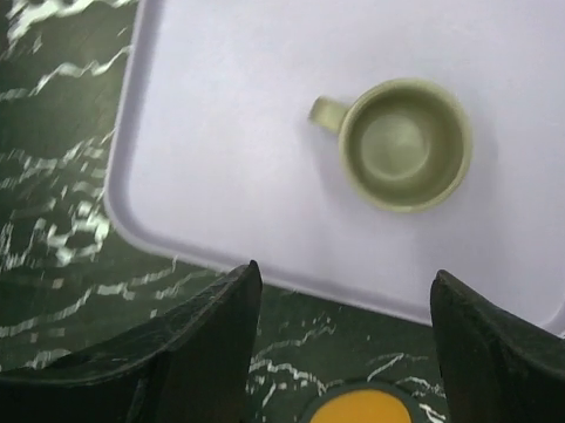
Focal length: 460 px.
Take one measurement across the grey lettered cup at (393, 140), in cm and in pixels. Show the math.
True size ≈ 6.4 cm
Endpoints: (380, 85), (411, 211)
Apparent size = sqrt((411 - 380)^2 + (211 - 85)^2) = 130 px
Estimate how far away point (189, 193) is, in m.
0.28
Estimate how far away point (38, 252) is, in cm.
28.9
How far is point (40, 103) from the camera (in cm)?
27.2
